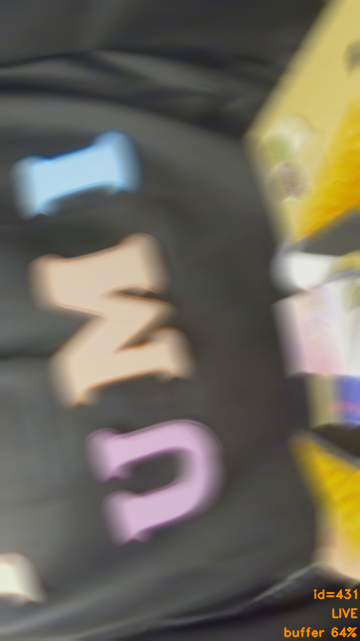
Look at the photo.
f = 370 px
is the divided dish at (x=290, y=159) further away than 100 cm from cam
No

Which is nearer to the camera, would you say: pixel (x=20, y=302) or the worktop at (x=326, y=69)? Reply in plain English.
Of pixel (x=20, y=302) and the worktop at (x=326, y=69), the one in front from the camera's view is the worktop at (x=326, y=69).

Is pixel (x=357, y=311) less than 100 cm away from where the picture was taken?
Yes

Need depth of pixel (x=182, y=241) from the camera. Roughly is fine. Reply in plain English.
From the lens, pixel (x=182, y=241) is about 90 cm away.

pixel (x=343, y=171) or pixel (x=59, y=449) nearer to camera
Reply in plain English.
Between pixel (x=343, y=171) and pixel (x=59, y=449), the one closer to the camera is pixel (x=343, y=171).

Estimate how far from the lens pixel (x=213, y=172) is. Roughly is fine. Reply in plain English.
Pixel (x=213, y=172) lies at roughly 92 cm from the camera.

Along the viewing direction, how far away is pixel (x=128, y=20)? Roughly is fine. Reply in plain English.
Pixel (x=128, y=20) lies at roughly 75 cm from the camera.

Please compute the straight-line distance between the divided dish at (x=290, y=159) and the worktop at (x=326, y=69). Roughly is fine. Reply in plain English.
The segment joining the divided dish at (x=290, y=159) and the worktop at (x=326, y=69) has a length of 24 cm.

